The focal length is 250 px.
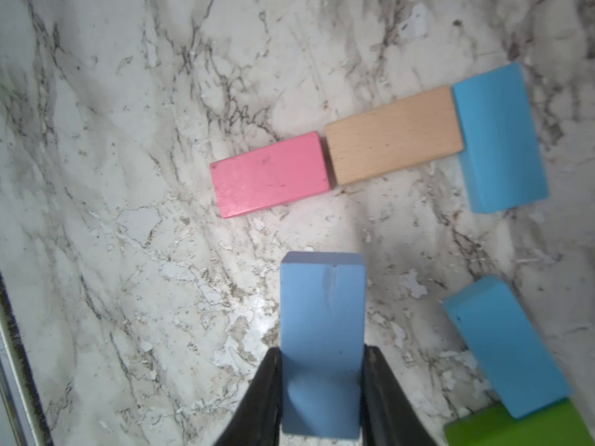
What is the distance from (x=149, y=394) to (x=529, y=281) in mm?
237

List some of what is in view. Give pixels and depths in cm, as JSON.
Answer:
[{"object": "periwinkle-blue wooden block", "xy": [322, 309], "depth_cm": 8.4}, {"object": "green block", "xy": [518, 428], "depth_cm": 11.2}]

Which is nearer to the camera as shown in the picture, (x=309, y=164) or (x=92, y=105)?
(x=309, y=164)

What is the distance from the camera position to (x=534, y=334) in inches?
4.24

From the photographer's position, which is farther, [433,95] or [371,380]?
[433,95]

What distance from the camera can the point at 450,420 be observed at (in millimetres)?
133

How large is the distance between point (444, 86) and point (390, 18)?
0.047 meters

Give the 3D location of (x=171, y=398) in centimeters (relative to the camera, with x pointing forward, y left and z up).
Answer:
(17.2, 8.1, -10.8)

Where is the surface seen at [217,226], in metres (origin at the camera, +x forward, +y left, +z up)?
(0.155, 0.047, -0.002)

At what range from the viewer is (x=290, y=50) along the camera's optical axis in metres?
0.137

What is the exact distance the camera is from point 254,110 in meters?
0.145

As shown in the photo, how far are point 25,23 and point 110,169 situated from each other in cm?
10.5

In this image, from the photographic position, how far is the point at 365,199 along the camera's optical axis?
13.4cm

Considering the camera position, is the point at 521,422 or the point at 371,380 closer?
the point at 371,380

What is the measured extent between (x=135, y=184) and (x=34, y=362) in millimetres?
149

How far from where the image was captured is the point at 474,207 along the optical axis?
4.62 inches

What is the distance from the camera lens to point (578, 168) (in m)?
0.110

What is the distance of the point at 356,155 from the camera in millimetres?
120
